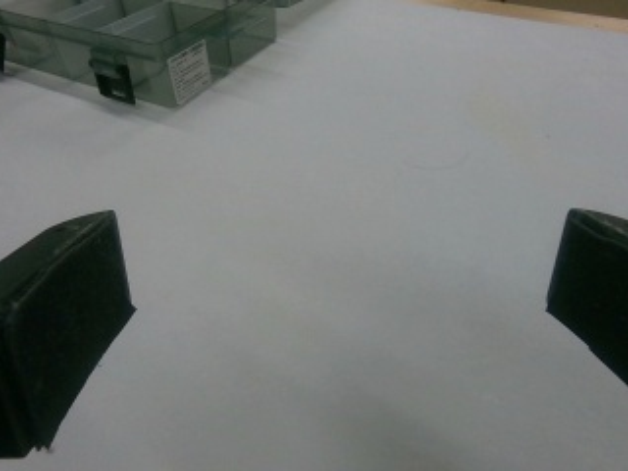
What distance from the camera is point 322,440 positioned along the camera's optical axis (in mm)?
131

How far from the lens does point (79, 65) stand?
0.911 ft

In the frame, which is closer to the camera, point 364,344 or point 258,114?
point 364,344

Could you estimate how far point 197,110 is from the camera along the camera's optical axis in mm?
268

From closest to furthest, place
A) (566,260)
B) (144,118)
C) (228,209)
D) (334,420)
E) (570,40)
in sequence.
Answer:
(566,260), (334,420), (228,209), (144,118), (570,40)

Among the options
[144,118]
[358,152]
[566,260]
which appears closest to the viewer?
[566,260]

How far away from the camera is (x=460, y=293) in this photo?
169 mm

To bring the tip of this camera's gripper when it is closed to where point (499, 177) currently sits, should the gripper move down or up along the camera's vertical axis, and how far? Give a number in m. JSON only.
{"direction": "up", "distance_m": 0.036}

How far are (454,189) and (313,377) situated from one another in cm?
12.0

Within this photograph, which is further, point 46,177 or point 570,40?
point 570,40

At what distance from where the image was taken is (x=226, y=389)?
0.468 feet

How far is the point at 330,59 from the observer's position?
317mm

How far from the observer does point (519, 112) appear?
260 millimetres

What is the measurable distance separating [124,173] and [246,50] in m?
0.143

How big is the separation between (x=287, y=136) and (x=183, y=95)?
2.96 inches

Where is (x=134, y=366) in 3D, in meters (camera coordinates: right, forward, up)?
(-0.063, 0.149, -0.046)

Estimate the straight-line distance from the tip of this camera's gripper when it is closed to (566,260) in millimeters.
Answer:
51

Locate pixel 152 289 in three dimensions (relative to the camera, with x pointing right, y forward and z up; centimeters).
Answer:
(-6.6, 17.2, -2.2)

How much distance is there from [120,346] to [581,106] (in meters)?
0.285

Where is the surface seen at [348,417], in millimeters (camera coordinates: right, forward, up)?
(11, 136, -58)

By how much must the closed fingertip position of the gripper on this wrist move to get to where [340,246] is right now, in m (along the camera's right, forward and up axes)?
(0.004, 0.074, 0.002)

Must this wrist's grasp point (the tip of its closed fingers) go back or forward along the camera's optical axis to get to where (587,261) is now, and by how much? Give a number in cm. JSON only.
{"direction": "back", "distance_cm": 3.3}

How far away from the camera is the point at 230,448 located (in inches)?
5.10

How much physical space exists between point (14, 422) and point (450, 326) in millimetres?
136

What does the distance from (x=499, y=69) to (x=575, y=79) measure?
0.161ft

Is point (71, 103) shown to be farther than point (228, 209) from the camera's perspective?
Yes

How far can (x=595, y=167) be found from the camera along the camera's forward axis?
221mm
